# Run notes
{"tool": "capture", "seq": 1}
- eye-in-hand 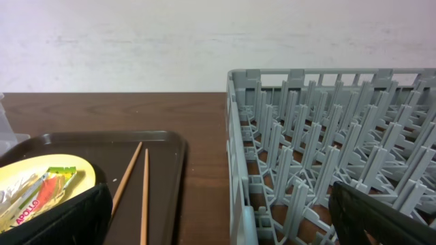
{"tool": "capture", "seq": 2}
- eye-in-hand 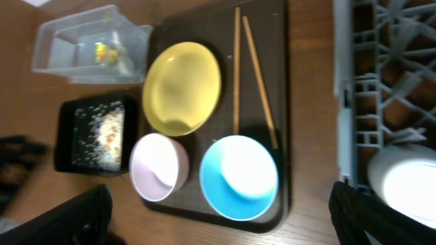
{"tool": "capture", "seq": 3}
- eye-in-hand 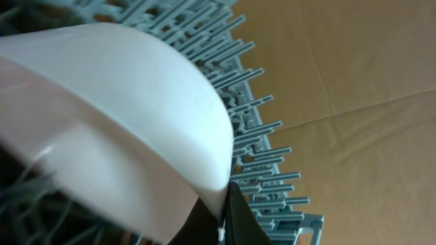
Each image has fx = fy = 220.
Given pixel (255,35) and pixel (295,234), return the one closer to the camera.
Closer: pixel (295,234)

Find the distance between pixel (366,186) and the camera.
I'd estimate 45.9 cm.

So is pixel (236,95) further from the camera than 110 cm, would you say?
no

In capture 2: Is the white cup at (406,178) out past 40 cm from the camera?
no

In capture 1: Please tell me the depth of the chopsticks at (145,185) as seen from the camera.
Maybe 31.5 cm.

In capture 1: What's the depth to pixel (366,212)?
I'd estimate 7.0 cm.

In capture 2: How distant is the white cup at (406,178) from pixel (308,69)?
They're about 19.0 cm apart.

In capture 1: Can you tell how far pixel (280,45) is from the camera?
Pixel (280,45) sits about 55.4 cm away.

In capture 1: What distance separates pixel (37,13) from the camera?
Its depth is about 52.6 cm.

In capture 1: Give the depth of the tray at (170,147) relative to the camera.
Somewhere near 39.7 cm.

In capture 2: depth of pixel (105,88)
The depth is 57.0 cm.

